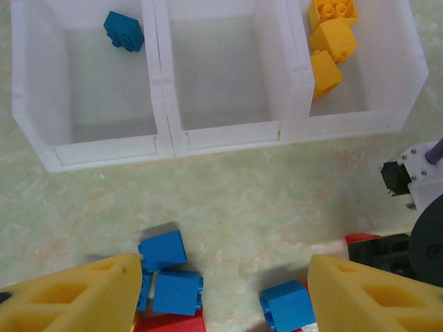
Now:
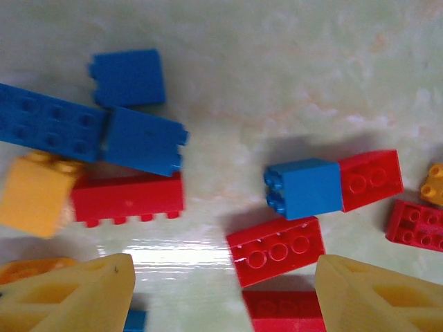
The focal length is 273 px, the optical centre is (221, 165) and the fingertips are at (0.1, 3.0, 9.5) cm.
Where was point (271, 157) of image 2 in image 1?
[263, 284]
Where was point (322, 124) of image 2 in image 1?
[294, 255]
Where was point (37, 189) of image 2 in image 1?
out of view
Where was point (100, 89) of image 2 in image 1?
[146, 259]
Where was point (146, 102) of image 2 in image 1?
[174, 264]
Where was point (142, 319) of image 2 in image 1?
out of view
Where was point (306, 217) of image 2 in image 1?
[293, 330]
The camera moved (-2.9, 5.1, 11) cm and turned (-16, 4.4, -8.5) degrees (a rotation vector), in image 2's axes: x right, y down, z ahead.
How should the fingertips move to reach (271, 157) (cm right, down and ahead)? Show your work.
In image 1: (263, 284)
Lens distortion: small
With the camera's turn undone = (263, 284) rotated by (16, -4.4, 8.5) degrees = (228, 204)
Disparity in y = 204 - 157 = 47 px
Pixels from centre = 204 - 165 = 39 px
Depth = (focal length * move down - pixels from centre * move ahead) / disparity = (273 * 5.1 - 39 * 11) / 47 = (1392.3 - 429) / 47 = 963.3 / 47 = 20.5 cm
Right of the camera = (x - centre x) * depth / focal length = (271 - 221) * 20.5 / 273 = 3.8 cm
Down from the camera = (y - centre y) * depth / focal length = (157 - 165) * 20.5 / 273 = -0.6 cm
Offset = (right, down, depth) - fingertips = (3.8, -0.6, 20.5) - (0.1, 3.0, 9.5) = (3.7, -3.6, 11.0) cm
Between the fingers? no
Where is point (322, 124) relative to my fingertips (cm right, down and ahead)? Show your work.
In image 1: (294, 255)
Lens distortion: small
With the camera's turn undone = (294, 255) rotated by (16, -4.4, 8.5) degrees = (261, 183)
Disparity in x = 261 - 322 = -61 px
Pixels from centre = 261 - 221 = 40 px
Depth = (focal length * move right - pixels from centre * move ahead) / disparity = (273 * (-2.9) - 40 * 11) / (-61) = (-791.7 - 440) / (-61) = -1231.7 / (-61) = 20.2 cm
Right of the camera = (x - centre x) * depth / focal length = (322 - 221) * 20.2 / 273 = 7.5 cm
Down from the camera = (y - centre y) * depth / focal length = (124 - 165) * 20.2 / 273 = -3.0 cm
Offset = (right, down, depth) - fingertips = (7.5, -3.0, 20.2) - (0.1, 3.0, 9.5) = (7.4, -6.0, 10.7) cm
Between the fingers? no
